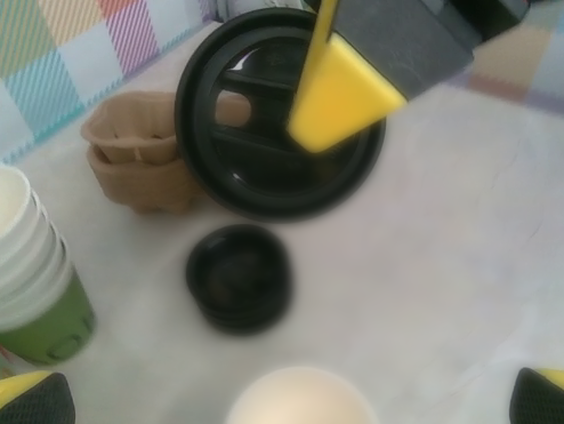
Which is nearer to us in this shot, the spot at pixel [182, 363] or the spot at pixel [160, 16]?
the spot at pixel [182, 363]
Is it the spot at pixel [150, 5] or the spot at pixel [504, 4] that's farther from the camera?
the spot at pixel [150, 5]
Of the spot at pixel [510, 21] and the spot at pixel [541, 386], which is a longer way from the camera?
the spot at pixel [510, 21]
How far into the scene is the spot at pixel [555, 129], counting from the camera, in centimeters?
58.7 cm
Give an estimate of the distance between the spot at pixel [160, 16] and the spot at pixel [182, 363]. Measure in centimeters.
59.0 cm
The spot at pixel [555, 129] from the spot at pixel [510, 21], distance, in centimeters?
50.9 cm
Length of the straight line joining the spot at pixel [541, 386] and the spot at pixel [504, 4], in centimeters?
13.6 cm
